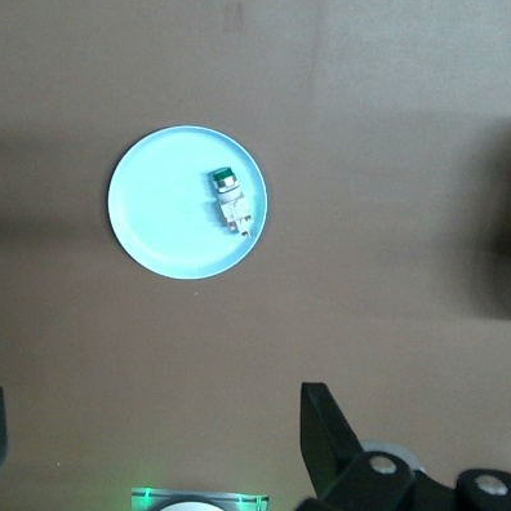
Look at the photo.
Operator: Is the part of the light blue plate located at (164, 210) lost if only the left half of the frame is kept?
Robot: no
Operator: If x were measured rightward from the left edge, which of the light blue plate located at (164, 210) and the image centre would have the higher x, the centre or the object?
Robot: the centre
